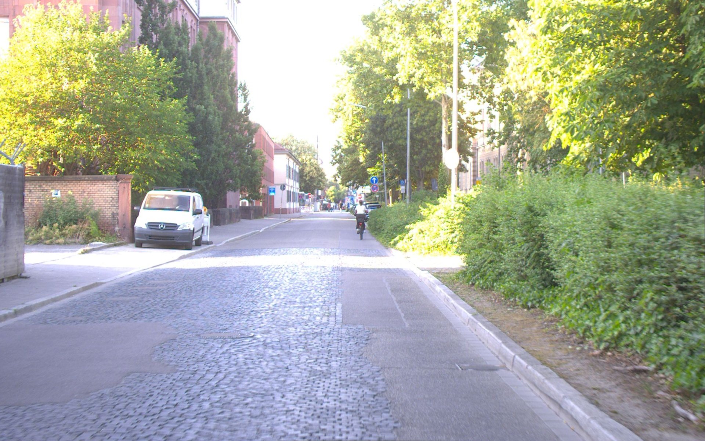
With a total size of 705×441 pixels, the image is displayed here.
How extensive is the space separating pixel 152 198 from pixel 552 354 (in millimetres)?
33020

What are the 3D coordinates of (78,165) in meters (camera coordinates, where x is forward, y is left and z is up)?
(43.69, 9.44, 1.73)

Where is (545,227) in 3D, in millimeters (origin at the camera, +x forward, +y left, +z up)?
(18335, -2841, -171)

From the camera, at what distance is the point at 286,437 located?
882 centimetres

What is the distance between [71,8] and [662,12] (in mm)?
34713

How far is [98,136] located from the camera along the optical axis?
42617mm

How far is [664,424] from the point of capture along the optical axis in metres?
8.76

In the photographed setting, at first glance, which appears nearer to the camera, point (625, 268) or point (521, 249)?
point (625, 268)

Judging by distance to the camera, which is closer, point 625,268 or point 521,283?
point 625,268

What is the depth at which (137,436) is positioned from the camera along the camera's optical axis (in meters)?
8.62

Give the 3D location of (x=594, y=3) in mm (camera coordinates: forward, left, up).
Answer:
(26909, -5232, 4523)

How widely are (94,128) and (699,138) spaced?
22733mm

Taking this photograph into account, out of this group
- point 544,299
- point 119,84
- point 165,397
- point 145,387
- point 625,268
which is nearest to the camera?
point 165,397

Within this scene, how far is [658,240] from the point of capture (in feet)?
36.1

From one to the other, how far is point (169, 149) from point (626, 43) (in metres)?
21.4

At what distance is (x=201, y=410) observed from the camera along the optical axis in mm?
9833

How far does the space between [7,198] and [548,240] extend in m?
9.78

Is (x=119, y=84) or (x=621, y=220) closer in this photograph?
(x=621, y=220)

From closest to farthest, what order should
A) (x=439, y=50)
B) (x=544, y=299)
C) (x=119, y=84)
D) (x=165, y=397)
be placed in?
1. (x=165, y=397)
2. (x=544, y=299)
3. (x=119, y=84)
4. (x=439, y=50)

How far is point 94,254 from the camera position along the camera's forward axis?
35664 millimetres

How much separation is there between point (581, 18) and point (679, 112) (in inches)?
105

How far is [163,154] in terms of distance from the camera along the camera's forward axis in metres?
43.5

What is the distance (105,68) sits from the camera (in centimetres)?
4212
